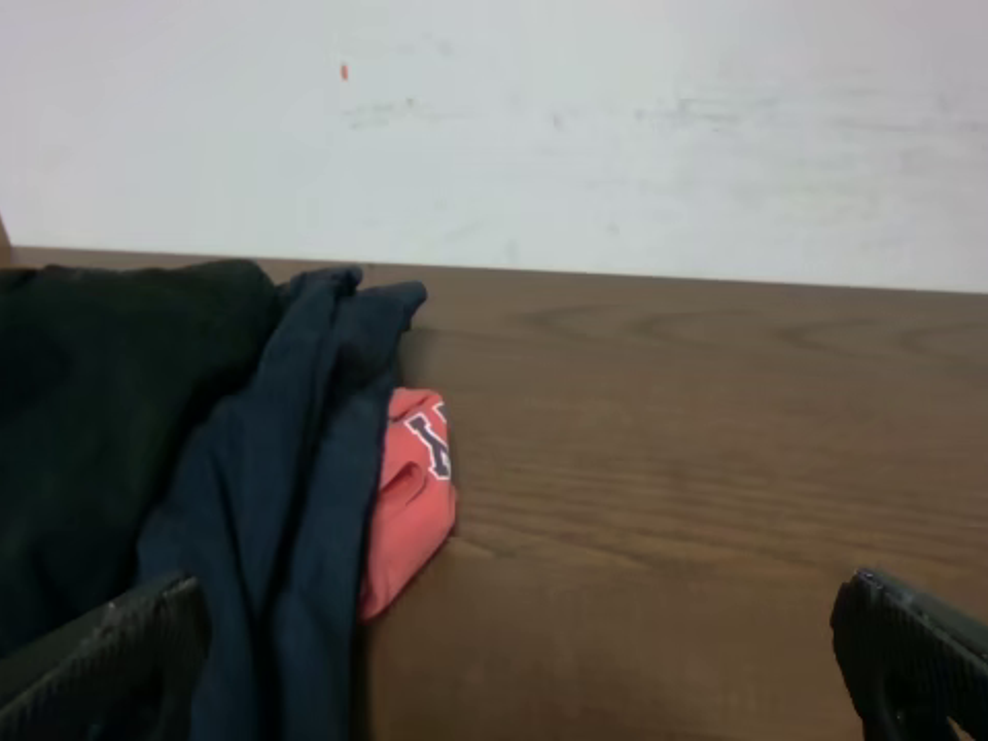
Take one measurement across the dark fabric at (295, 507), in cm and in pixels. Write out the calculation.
True span ~ 7.1 cm
Endpoints: (174, 486), (366, 520)
Span in the image = sqrt((366 - 174)**2 + (520 - 486)**2) = 195 px
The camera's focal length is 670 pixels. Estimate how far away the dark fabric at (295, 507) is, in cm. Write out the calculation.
Depth = focal length * true span / span in the image = 670 * 7.1 / 195 = 24.4 cm
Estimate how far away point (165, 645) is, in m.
0.084
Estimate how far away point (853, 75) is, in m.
0.522
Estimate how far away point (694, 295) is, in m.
0.581
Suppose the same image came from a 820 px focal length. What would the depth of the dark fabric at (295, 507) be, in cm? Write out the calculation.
Depth = focal length * true span / span in the image = 820 * 7.1 / 195 = 29.9 cm
